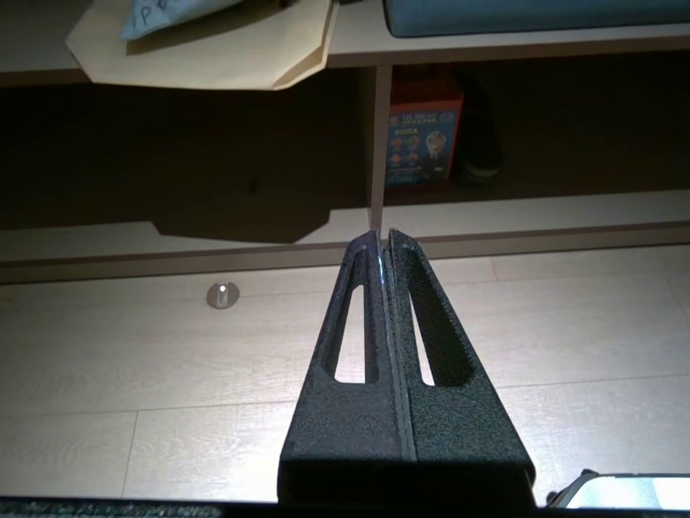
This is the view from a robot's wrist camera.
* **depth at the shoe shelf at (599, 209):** 853 mm.
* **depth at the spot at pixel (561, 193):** 878 mm.
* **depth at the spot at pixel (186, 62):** 527 mm.
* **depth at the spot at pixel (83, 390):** 769 mm.
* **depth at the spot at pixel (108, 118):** 1038 mm.
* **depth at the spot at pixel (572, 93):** 1040 mm.
